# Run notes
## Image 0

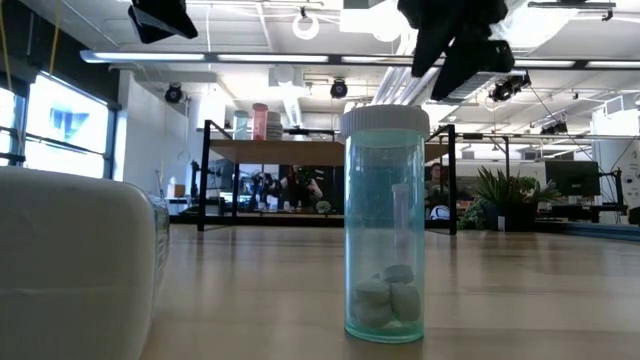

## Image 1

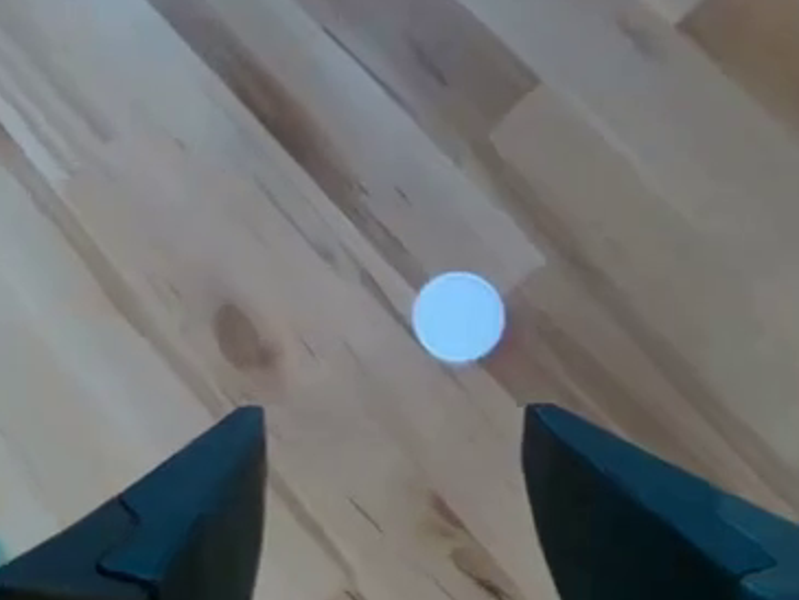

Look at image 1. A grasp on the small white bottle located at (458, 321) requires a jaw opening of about 3 centimeters.
